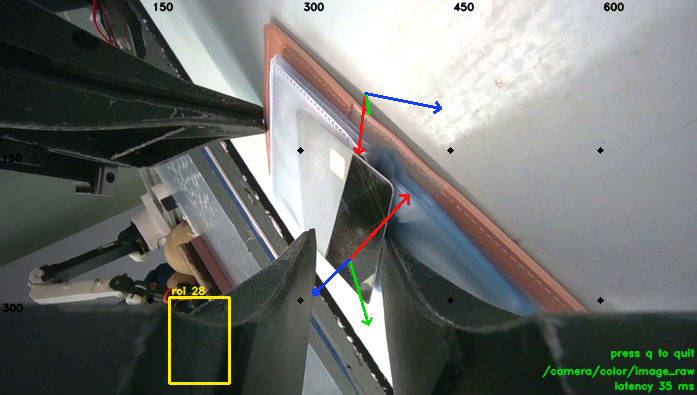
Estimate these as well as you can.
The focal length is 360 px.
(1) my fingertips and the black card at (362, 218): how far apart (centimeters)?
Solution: 1.1 centimetres
